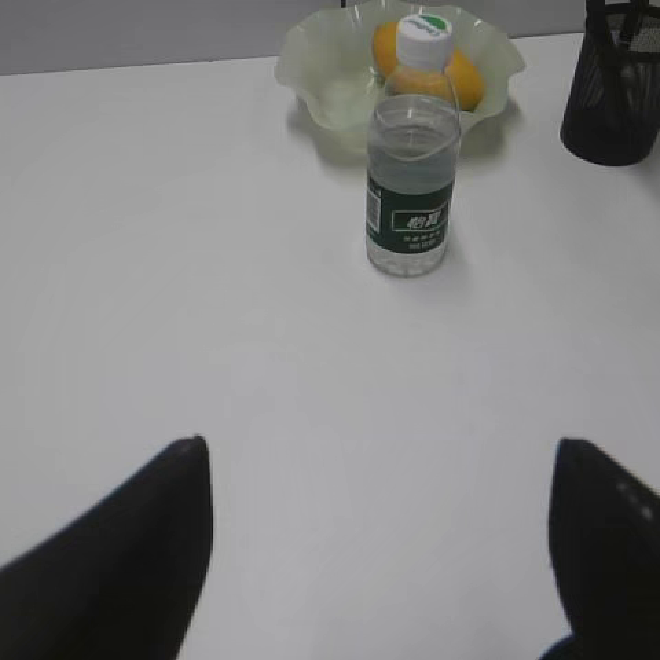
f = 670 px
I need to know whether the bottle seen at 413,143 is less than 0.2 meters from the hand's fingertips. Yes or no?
No.
